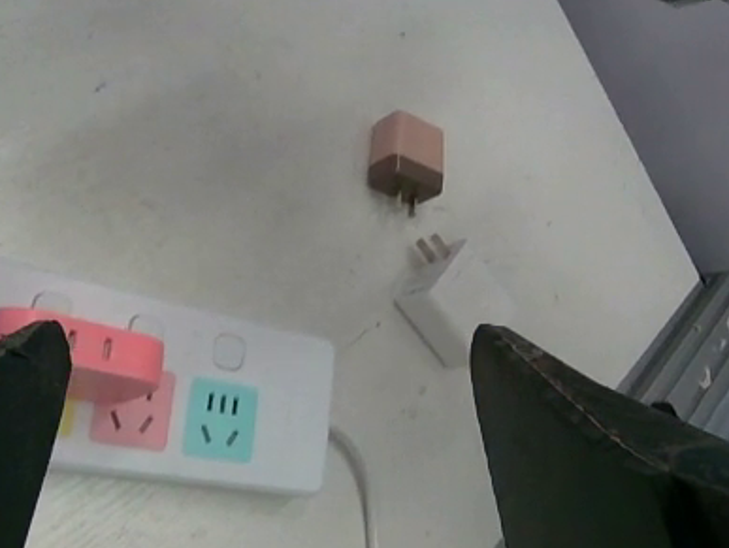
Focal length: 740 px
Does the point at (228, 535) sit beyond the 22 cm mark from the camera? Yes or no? yes
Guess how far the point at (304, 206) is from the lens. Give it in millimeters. about 421 mm
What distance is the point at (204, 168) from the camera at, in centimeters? about 38.5 cm
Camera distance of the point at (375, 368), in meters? about 0.430 m
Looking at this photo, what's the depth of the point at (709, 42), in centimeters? about 62.0 cm
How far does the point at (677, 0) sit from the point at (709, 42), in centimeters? about 40.1 cm
